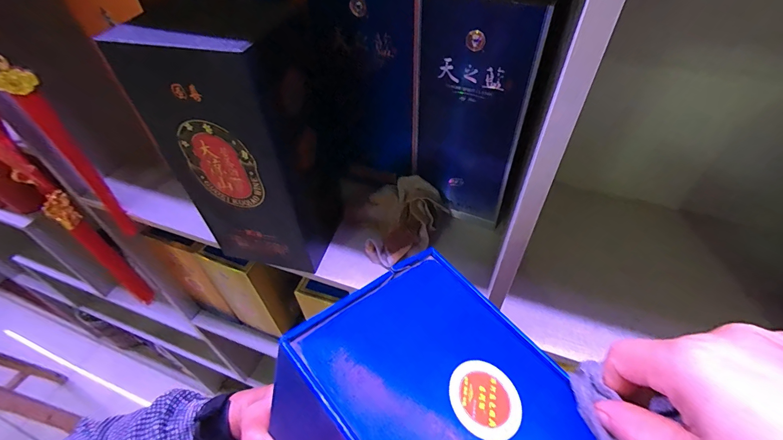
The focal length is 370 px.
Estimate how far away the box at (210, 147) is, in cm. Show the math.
Edges: (149, 28), (291, 269)
True span ≈ 32.7 cm
Span in pixels = sqrt((291 - 149)^2 + (269 - 28)^2) = 280 px
Distance = focal length * true span / span in pixels = 370 * 32.7 / 280 = 43.2 cm
